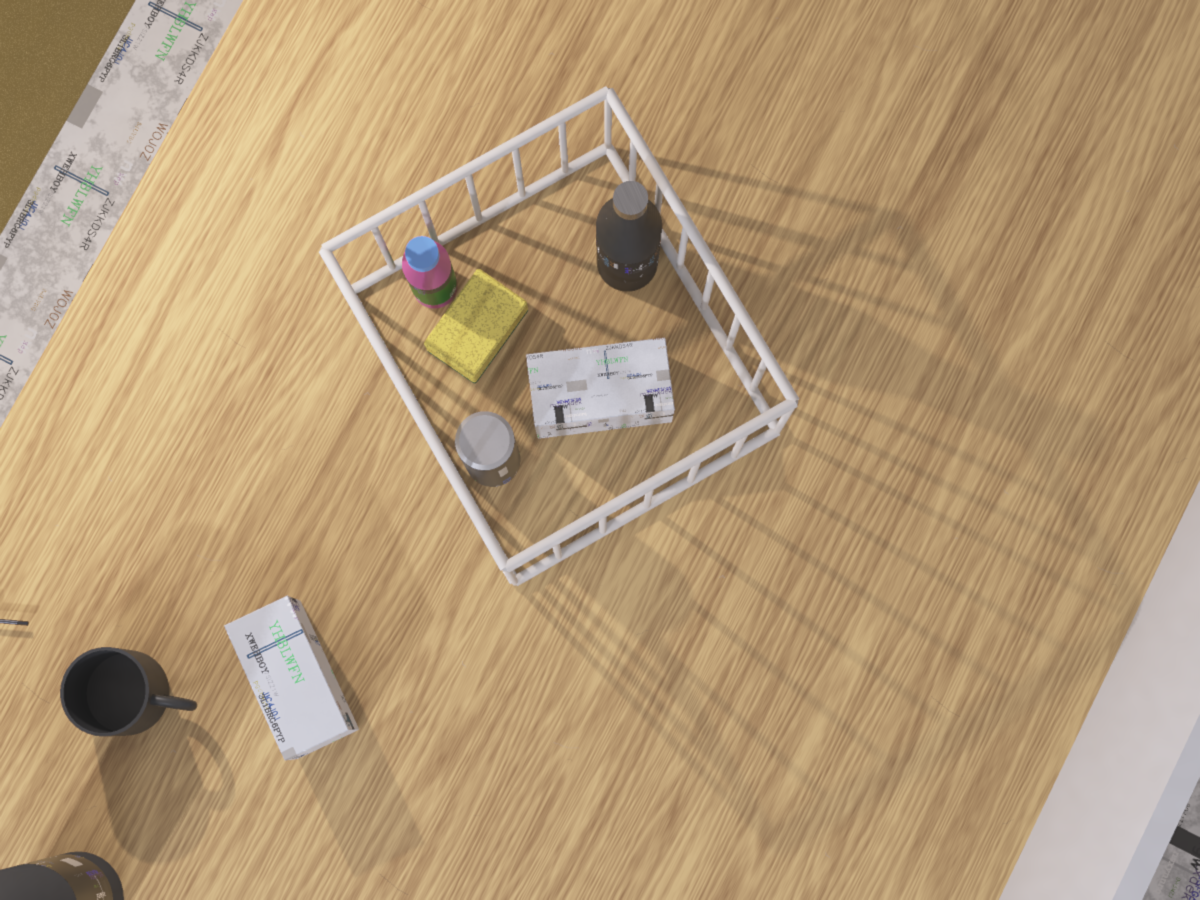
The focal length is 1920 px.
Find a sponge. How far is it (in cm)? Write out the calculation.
Pixel: (476, 326)
Opposite edges: (448, 365), (504, 287)
Apparent size = √((504 − 448)² + (365 − 287)²) = 96 px
Physical size ≈ 9.2 cm
Depth = focal length × physical size ÷ apparent size = 1920 × 9.2 ÷ 96 = 184.0 cm
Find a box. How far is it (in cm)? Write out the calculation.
Pixel: (291, 678)
Opposite edges: (260, 609), (322, 746)
Apparent size = √((322 − 260)² + (746 − 609)²) = 150 px
Physical size ≈ 13.7 cm
Depth = focal length × physical size ÷ apparent size = 1920 × 13.7 ÷ 150 = 175.4 cm
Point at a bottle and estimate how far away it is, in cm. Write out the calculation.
Pixel: (429, 272)
Opposite edges: (407, 281), (450, 262)
Apparent size = √((450 − 407)² + (281 − 262)²) = 47 px
Physical size ≈ 4.3 cm
Depth = focal length × physical size ÷ apparent size = 1920 × 4.3 ÷ 47 = 175.7 cm
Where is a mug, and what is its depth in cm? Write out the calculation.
Pixel: (117, 692)
Opposite edges: (64, 712), (163, 671)
Apparent size = √((163 − 64)² + (712 − 671)²) = 107 px
Physical size ≈ 9.5 cm
Depth = focal length × physical size ÷ apparent size = 1920 × 9.5 ÷ 107 = 170.5 cm
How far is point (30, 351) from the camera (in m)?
2.48
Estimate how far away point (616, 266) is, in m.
1.77
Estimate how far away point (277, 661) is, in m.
1.74
